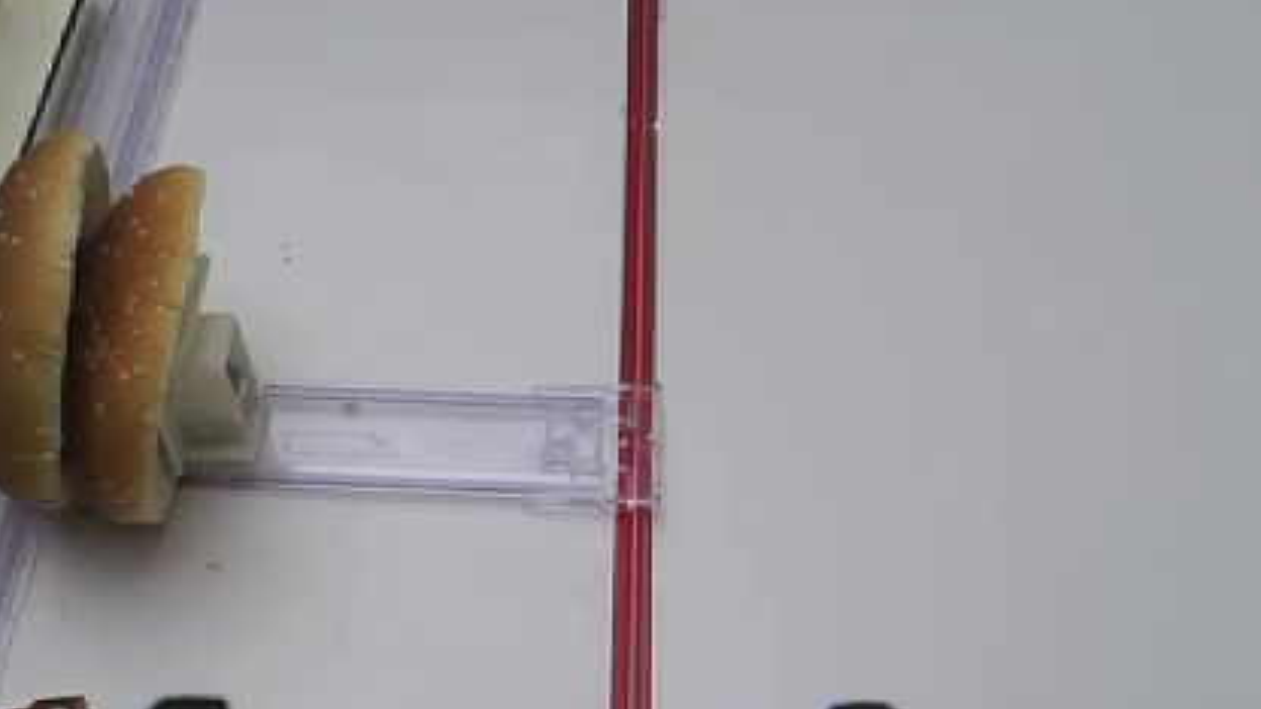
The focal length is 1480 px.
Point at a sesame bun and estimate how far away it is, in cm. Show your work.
Position in the image: (13, 343)
Opposite edges: (3, 490), (50, 138)
Span in the image = √((50 − 3)² + (490 − 138)²) = 355 px
Physical span ≈ 8.3 cm
Distance = focal length × physical span / span in the image = 1480 × 8.3 / 355 = 34.6 cm
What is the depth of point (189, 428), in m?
0.389
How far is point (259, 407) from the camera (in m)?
0.407
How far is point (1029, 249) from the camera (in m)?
0.450
